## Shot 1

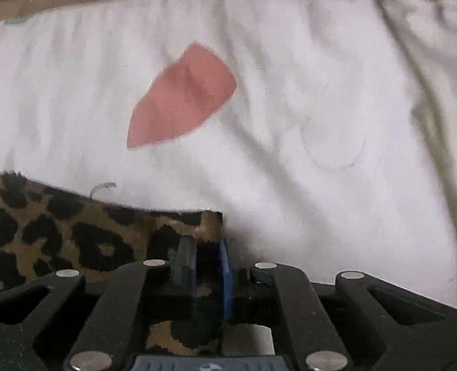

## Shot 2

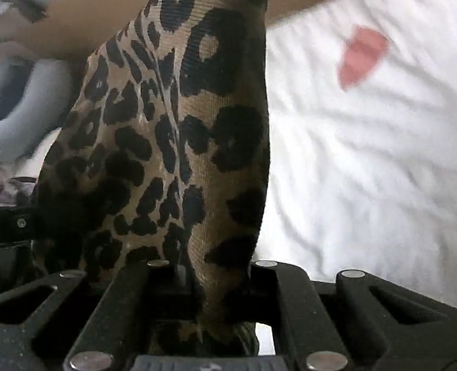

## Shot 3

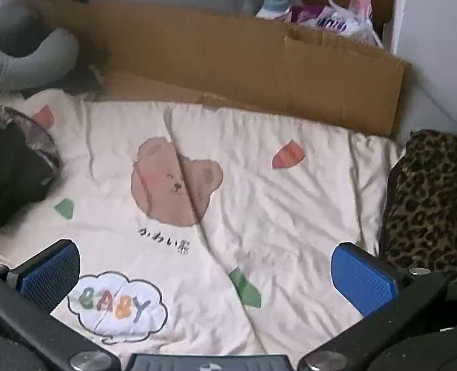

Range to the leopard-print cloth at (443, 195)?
60.3 centimeters
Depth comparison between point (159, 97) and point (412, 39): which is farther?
point (159, 97)
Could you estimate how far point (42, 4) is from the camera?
93.1 centimeters
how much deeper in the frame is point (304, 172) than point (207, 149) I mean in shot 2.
28.6 centimeters
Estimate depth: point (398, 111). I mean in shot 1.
17.2 centimeters
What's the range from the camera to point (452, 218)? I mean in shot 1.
15.0 centimeters
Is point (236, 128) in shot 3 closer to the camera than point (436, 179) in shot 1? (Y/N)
N
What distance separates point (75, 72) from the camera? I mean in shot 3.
97.2 centimeters
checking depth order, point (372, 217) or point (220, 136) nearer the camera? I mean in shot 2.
point (220, 136)
